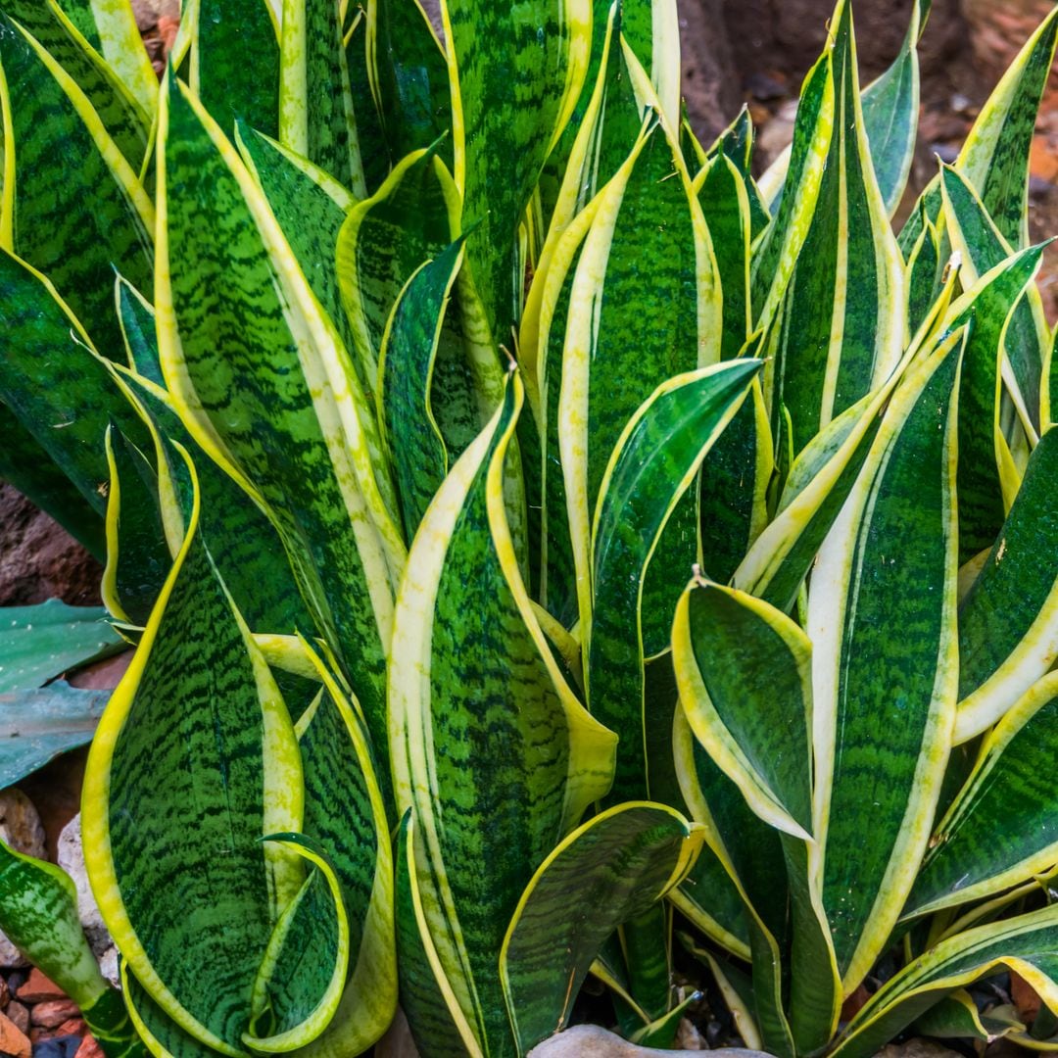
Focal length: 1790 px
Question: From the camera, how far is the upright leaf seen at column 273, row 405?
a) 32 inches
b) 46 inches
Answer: a) 32 inches

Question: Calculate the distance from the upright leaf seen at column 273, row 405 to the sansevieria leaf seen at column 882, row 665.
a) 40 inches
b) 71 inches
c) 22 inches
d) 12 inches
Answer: d) 12 inches

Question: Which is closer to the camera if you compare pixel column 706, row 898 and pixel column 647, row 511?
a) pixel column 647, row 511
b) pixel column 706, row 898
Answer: a) pixel column 647, row 511

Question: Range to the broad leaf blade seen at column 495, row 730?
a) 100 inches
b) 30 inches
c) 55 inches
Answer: b) 30 inches

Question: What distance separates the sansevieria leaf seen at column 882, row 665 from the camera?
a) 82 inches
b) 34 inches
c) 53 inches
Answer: b) 34 inches

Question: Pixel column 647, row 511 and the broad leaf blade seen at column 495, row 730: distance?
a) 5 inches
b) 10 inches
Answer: a) 5 inches

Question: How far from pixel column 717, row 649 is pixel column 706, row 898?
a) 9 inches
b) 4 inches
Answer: a) 9 inches

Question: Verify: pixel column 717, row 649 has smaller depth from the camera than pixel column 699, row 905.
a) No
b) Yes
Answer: b) Yes

